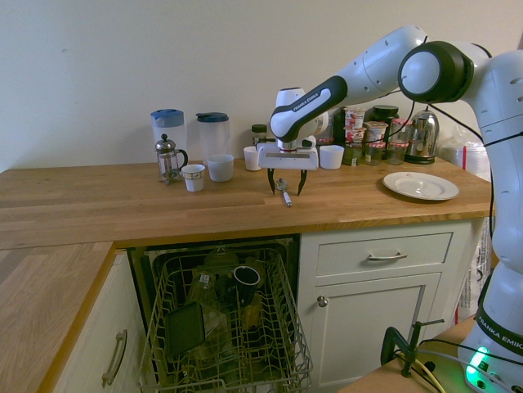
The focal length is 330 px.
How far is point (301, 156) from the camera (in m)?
1.05
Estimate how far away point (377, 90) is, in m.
0.72
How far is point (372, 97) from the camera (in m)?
0.74
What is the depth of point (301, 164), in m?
1.06
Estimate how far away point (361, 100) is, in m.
0.76
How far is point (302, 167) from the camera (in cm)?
106.2
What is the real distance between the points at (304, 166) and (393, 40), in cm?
47.7
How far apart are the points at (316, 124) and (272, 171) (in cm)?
24.6
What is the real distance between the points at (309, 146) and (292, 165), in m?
0.09
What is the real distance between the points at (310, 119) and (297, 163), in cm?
25.6
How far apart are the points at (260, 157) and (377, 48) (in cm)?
49.2
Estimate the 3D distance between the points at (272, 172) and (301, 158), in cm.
10.8
